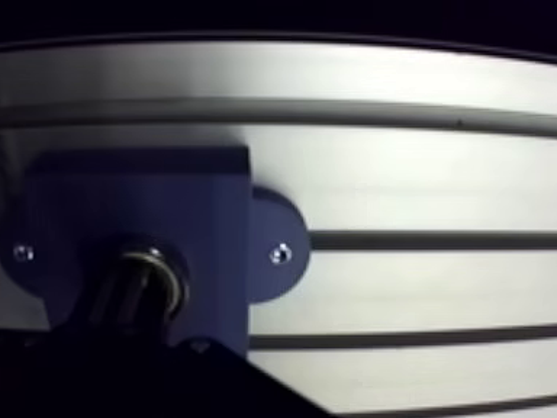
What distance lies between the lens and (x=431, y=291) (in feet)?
0.734

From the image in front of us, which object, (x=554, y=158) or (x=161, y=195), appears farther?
(x=554, y=158)

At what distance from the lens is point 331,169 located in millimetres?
197

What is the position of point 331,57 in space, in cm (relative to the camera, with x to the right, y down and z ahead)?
(1.8, -5.0, 17.9)

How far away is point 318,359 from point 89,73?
15.1 cm

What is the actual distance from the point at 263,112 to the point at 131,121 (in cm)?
4.6

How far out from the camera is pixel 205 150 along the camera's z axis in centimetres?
18.5

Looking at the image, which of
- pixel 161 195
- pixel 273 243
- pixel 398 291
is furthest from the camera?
pixel 398 291

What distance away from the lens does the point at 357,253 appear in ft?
0.700

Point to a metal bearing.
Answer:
(163, 273)

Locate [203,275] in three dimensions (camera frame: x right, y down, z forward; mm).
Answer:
(-25, 22, 184)

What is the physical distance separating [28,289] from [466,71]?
0.599 feet

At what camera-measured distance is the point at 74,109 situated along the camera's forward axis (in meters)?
0.185

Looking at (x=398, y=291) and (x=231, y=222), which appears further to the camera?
(x=398, y=291)

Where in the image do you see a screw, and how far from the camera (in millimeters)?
(280, 256), 203 millimeters

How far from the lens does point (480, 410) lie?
0.873ft

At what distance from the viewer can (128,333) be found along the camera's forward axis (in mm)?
125

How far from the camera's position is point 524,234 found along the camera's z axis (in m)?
0.221

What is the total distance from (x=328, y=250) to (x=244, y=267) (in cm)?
4.2

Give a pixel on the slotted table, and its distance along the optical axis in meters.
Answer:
[473,167], 0.200 meters
